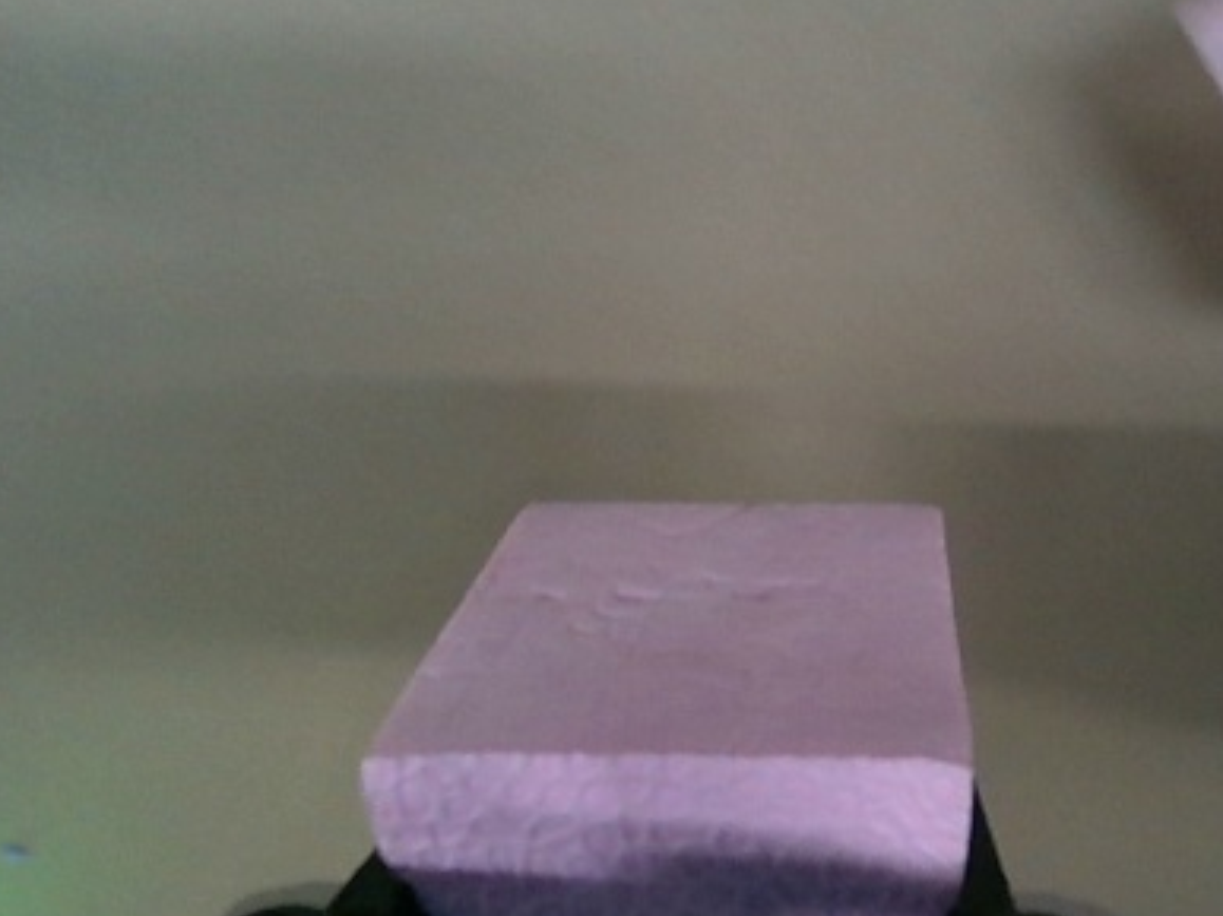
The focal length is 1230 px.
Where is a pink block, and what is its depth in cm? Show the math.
Position in the image: (666, 781)
Edge pixels: (375, 825), (967, 825)
Span in the image = 967 - 375 = 592 px
Real span ≈ 5.9 cm
Distance from the camera = focal length × real span / span in the image = 1230 × 5.9 / 592 = 12.3 cm
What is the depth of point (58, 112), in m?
0.255
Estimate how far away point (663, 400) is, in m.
0.269
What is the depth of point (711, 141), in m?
0.246
